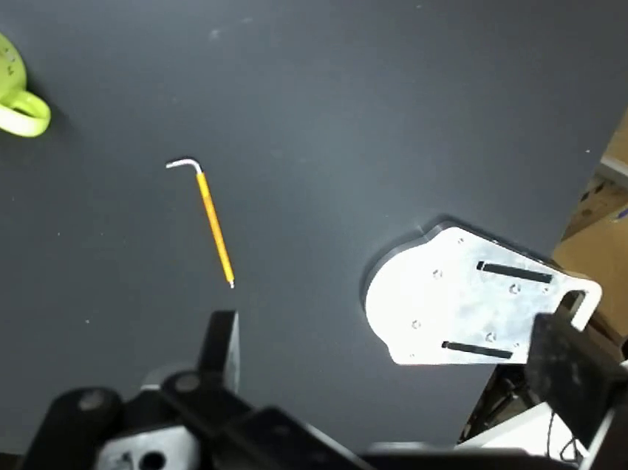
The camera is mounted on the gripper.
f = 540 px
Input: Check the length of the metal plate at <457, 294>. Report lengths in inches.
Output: I make the metal plate at <457, 294> about 11.5 in.
